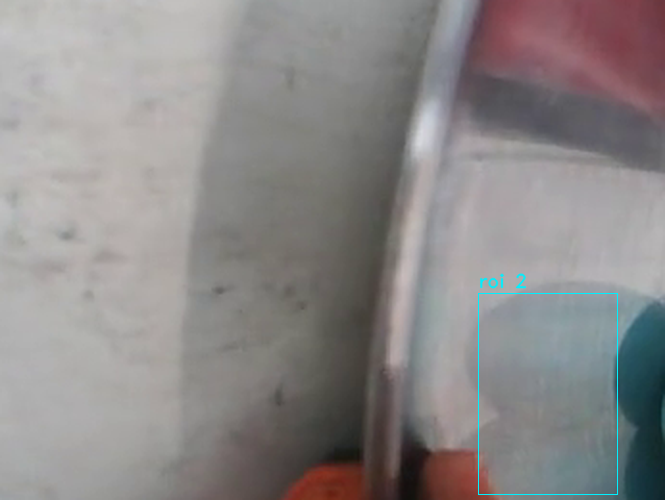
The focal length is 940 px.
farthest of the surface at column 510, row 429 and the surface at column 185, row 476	surface at column 510, row 429
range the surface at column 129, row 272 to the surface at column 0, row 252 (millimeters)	12
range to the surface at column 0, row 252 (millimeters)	89
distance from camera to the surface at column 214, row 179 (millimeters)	100
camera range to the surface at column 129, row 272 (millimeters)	96
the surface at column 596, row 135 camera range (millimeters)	126
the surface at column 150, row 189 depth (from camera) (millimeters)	96
